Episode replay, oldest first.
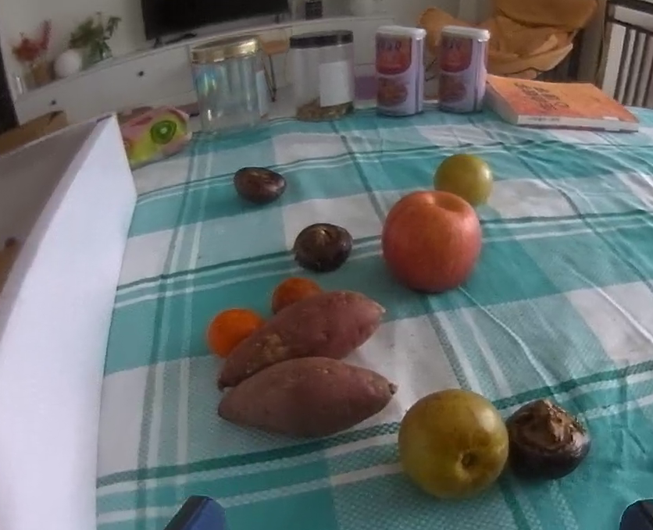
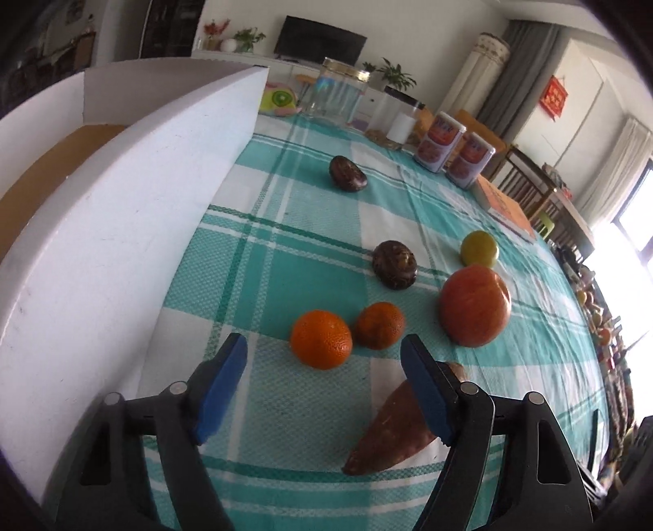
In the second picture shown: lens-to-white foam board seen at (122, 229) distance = 7 cm
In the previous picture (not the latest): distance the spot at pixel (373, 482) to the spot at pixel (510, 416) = 8 cm
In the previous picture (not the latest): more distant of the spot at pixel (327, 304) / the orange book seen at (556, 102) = the orange book seen at (556, 102)
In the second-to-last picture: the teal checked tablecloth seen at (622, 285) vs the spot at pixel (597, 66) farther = the spot at pixel (597, 66)
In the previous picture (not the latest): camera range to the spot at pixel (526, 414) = 20 cm
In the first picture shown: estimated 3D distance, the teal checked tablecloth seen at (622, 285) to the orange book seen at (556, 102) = 40 cm
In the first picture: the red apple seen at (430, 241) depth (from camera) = 29 cm
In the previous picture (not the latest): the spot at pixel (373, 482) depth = 21 cm
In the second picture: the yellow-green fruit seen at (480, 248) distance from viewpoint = 24 cm
